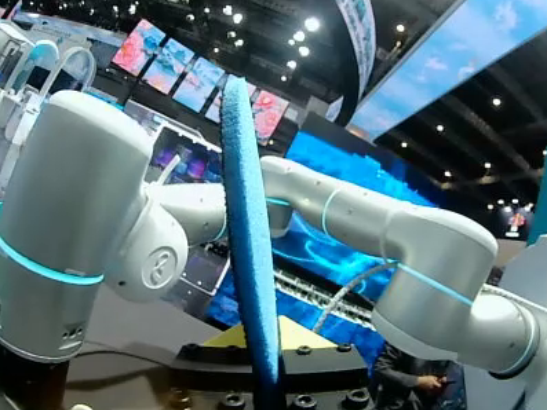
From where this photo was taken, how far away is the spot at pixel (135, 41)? The camera is 5283mm from the spot at pixel (135, 41).
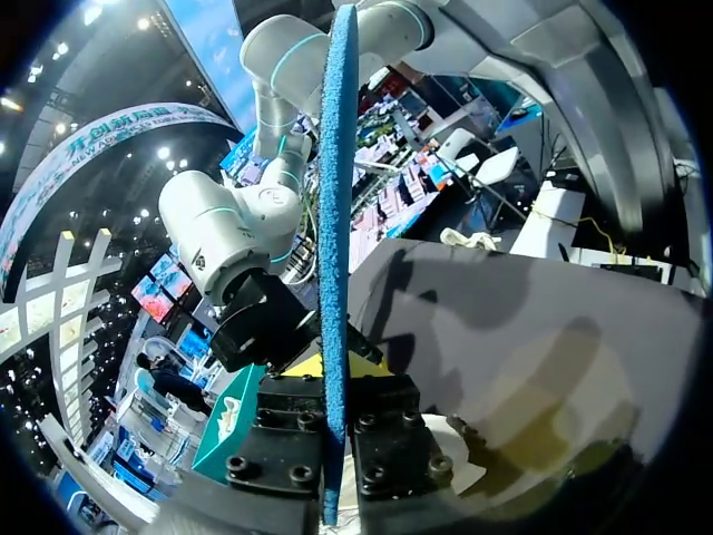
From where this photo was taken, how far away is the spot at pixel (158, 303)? The camera is 4759mm from the spot at pixel (158, 303).
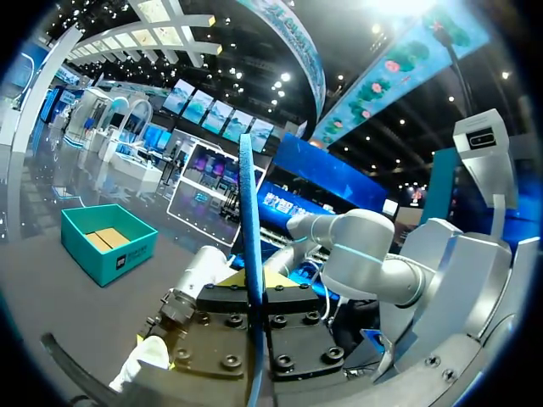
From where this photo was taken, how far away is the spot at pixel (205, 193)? The camera is 5696mm from the spot at pixel (205, 193).
